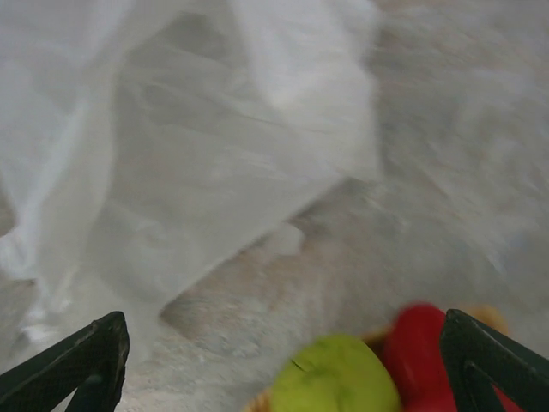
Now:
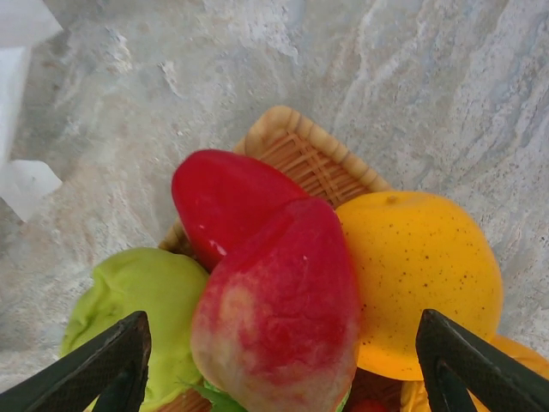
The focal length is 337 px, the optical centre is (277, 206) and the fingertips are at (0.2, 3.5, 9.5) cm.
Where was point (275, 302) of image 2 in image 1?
out of view
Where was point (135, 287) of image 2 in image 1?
[358, 368]
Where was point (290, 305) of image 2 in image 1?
out of view
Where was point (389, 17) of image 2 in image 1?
out of view
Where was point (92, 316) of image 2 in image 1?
[324, 367]
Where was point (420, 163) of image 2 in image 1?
out of view
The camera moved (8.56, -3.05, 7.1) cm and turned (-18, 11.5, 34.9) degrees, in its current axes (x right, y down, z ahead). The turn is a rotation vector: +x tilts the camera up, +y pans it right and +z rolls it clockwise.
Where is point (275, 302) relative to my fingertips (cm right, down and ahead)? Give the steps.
Match in image 1: out of view, so can't triangulate
Estimated depth ≈ 9.8 cm
Right of the camera = (x - centre x) * depth / focal length = (275 - 277) * 9.8 / 337 = -0.1 cm
Down from the camera = (y - centre y) * depth / focal length = (302 - 206) * 9.8 / 337 = 2.8 cm
From the fingertips = (right, down, depth) - fingertips = (-0.1, 2.8, 9.8) - (0.2, 3.5, 9.5) = (-0.3, -0.7, 0.3) cm
If I closed now, would that point be between the fingertips? maybe
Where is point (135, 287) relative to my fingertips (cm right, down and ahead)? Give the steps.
Match in image 1: (358, 368)
Lens distortion: small
Without the rotation = (358, 368) rotated by (18, -11.5, -34.9) degrees = (328, 206)
Parallax in x = 328 - 135 = 193 px
Pixels from centre = 328 - 277 = 51 px
Depth = (focal length * move right - pixels from centre * move ahead) / parallax = (337 * 8.56 - 51 * 7.1) / 193 = (2884.72 - 362.1) / 193 = 2522.62 / 193 = 13.1 cm
Right of the camera = (x - centre x) * depth / focal length = (135 - 277) * 13.1 / 337 = -5.5 cm
Down from the camera = (y - centre y) * depth / focal length = (287 - 206) * 13.1 / 337 = 3.1 cm
From the fingertips = (right, down, depth) - fingertips = (-5.5, 3.1, 13.1) - (0.2, 3.5, 9.5) = (-5.7, -0.4, 3.6) cm
If I closed now, would that point be between the fingertips? no
